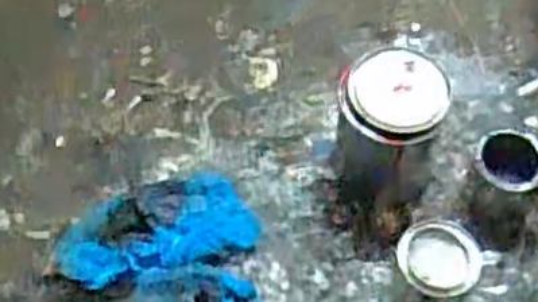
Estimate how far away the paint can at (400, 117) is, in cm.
87.2
